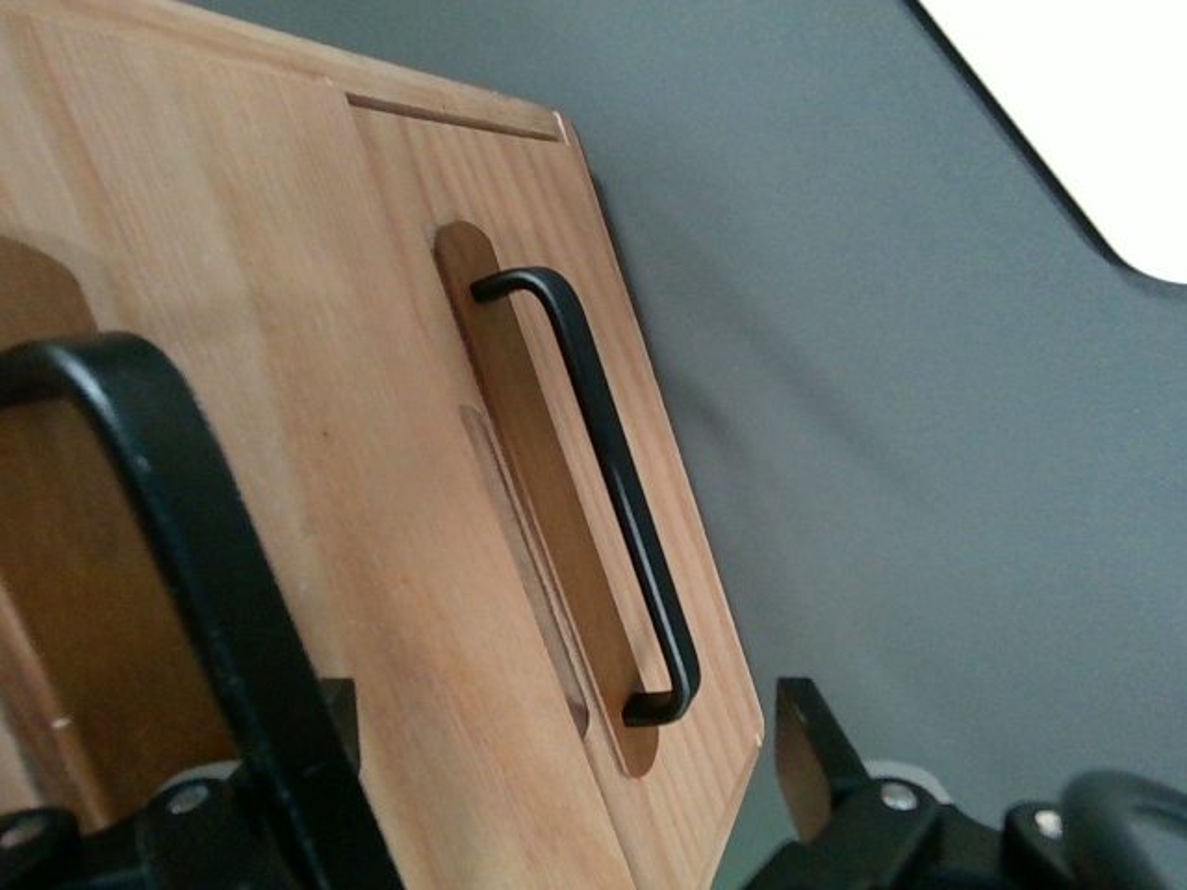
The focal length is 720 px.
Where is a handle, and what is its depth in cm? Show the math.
Position in the image: (138, 403)
Opposite edges: (59, 342), (385, 846)
Size in the image = sqrt((385 - 59)^2 + (846 - 342)^2) = 600 px
Real size ≈ 8.0 cm
Distance from the camera = focal length * real size / size in the image = 720 * 8.0 / 600 = 9.6 cm
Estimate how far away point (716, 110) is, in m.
0.320
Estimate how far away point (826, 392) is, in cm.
33.7
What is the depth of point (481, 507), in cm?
20.8
